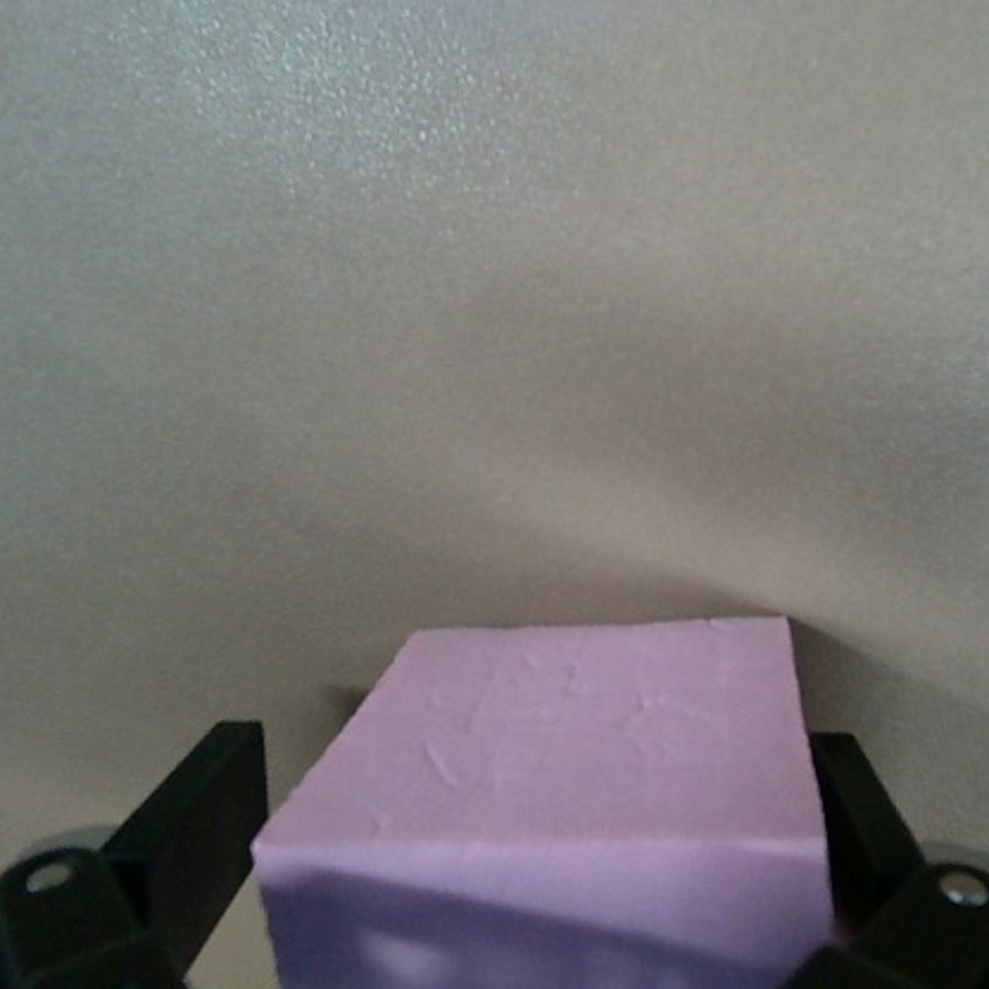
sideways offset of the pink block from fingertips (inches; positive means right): 0.3
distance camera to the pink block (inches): 4.2
